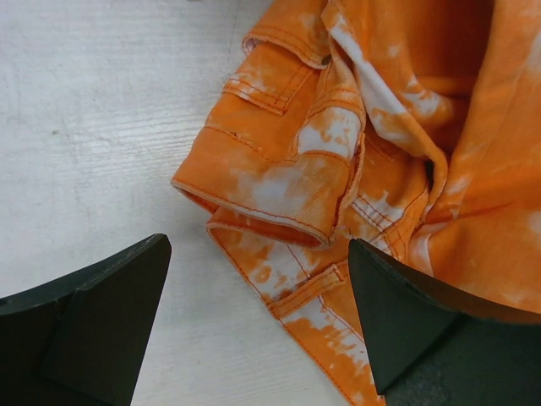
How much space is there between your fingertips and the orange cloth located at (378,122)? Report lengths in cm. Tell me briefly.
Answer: About 8.7 centimeters from the orange cloth.
